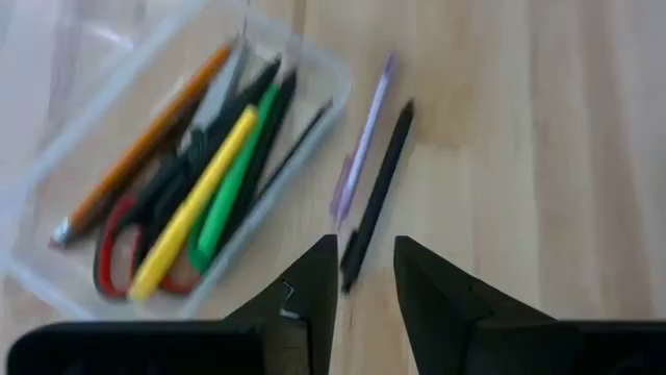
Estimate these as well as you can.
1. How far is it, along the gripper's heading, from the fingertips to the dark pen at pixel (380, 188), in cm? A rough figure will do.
The dark pen at pixel (380, 188): 13 centimetres.
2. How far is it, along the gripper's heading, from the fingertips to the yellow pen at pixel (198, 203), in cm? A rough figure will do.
The yellow pen at pixel (198, 203): 11 centimetres.
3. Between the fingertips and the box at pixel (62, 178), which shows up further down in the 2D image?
In the 2D image, the fingertips appear further down.
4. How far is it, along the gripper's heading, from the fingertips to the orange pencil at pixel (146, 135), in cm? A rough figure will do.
The orange pencil at pixel (146, 135): 14 centimetres.
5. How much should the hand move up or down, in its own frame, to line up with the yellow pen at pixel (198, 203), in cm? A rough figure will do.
It's 3 centimetres down in the gripper's frame.
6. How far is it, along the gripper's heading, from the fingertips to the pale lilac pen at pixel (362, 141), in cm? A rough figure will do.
The pale lilac pen at pixel (362, 141): 15 centimetres.
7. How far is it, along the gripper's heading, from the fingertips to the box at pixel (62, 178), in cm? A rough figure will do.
The box at pixel (62, 178): 13 centimetres.
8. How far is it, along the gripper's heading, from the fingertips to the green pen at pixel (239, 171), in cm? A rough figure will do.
The green pen at pixel (239, 171): 13 centimetres.
